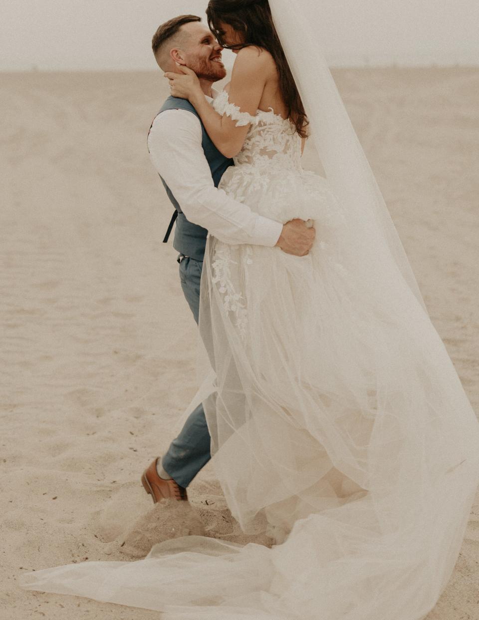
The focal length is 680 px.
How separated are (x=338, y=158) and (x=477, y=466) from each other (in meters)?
1.25

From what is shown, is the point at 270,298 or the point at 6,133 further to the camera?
the point at 6,133

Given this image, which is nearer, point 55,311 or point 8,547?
point 8,547

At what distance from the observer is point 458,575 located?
2.63m

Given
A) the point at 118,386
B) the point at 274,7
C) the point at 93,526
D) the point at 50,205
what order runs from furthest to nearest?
the point at 50,205 > the point at 118,386 > the point at 93,526 > the point at 274,7

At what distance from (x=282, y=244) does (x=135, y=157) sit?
11804 mm

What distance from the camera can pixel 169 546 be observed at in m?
2.76

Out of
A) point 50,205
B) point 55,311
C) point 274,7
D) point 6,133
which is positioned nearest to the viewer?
point 274,7

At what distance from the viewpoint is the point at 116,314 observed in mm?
6320

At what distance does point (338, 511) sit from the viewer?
8.21 feet

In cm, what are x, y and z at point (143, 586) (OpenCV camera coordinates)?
(-35, 101, 247)

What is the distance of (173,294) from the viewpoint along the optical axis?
23.0ft

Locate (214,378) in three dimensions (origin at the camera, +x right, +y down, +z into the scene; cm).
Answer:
(-10, 29, 281)

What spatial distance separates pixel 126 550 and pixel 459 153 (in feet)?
39.6

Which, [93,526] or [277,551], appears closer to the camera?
[277,551]

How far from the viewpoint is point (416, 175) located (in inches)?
482

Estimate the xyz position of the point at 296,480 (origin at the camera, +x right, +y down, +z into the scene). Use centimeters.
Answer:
(22, 65, 256)

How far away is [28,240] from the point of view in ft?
28.8

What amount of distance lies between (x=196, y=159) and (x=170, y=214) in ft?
27.7

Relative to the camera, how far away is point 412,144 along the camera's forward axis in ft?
46.6

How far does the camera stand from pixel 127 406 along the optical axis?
441cm

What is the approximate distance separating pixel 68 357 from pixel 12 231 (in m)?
4.53

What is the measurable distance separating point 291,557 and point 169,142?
5.04ft
